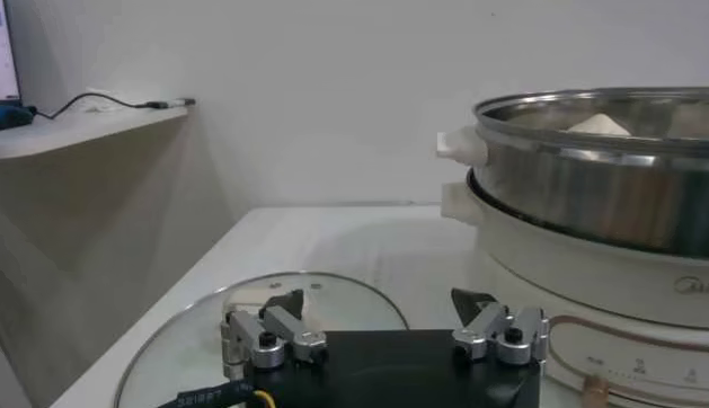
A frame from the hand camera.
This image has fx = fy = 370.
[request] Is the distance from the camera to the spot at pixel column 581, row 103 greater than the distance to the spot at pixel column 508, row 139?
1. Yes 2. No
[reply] 1
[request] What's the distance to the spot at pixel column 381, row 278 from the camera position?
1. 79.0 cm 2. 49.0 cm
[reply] 2
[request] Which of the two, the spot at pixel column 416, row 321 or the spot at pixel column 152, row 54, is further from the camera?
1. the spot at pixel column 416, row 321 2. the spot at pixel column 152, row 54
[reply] 2
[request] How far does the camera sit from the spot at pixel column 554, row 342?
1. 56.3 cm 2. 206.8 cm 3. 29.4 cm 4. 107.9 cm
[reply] 3
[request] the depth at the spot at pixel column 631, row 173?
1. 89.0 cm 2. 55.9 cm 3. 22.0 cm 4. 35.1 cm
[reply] 3
